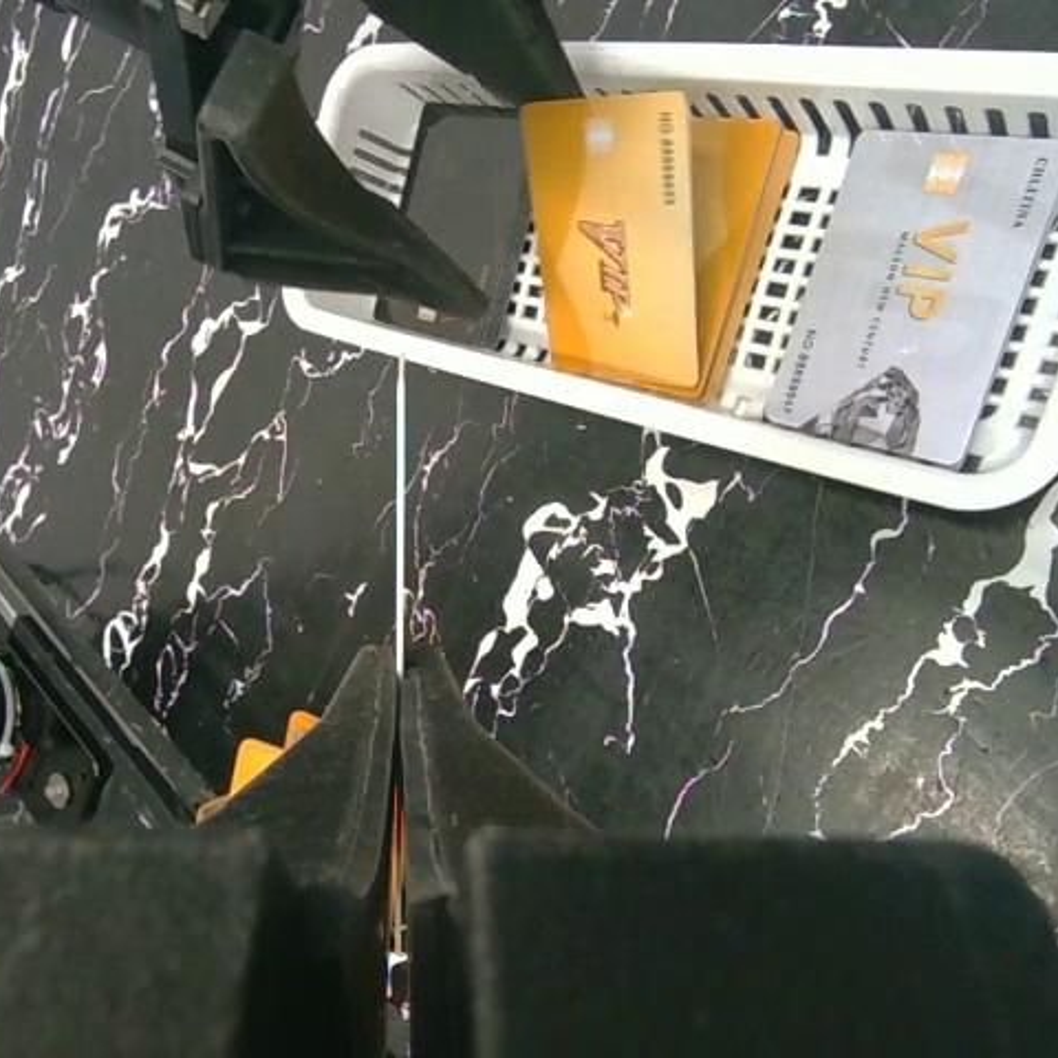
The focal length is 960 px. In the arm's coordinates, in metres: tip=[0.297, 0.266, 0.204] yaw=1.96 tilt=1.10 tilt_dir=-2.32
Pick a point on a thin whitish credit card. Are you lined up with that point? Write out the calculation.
Thin whitish credit card: pixel (944, 210)
Going straight down, the gripper lands at: (786, 630)
Error right in the picture: about 0.052 m
Error up in the picture: about 0.114 m
Picture right, in the arm's axes = (cos(yaw), sin(yaw)) = (cos(1.96), sin(1.96)) = (-0.379, 0.925)
Picture up, in the arm's axes = (-sin(yaw), cos(yaw)) = (-0.925, -0.379)
Move = error right * picture right + error up * picture up = 0.052 * (-0.379, 0.925) + 0.114 * (-0.925, -0.379) = (-0.125, 0.005) m
Goal = tip + move = (0.297, 0.266) + (-0.125, 0.005) = (0.172, 0.271) m
Distance to move = sqrt((-0.125)^2 + 0.005^2) = 0.125 m
Lined up (within 0.02 m)? 0.125 >= 0.02, so no
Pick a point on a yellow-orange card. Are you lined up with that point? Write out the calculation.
Yellow-orange card: pixel (607, 144)
Going straight down, the gripper lands at: (786, 630)
Error right in the picture: about -0.030 m
Error up in the picture: about 0.144 m
Picture right, in the arm's axes = (cos(yaw), sin(yaw)) = (cos(1.96), sin(1.96)) = (-0.379, 0.925)
Picture up, in the arm's axes = (-sin(yaw), cos(yaw)) = (-0.925, -0.379)
Move = error right * picture right + error up * picture up = -0.030 * (-0.379, 0.925) + 0.144 * (-0.925, -0.379) = (-0.122, -0.082) m
Goal = tip + move = (0.297, 0.266) + (-0.122, -0.082) = (0.175, 0.184) m
Distance to move = sqrt((-0.122)^2 + (-0.082)^2) = 0.147 m
Lined up (within 0.02 m)? 0.147 >= 0.02, so no
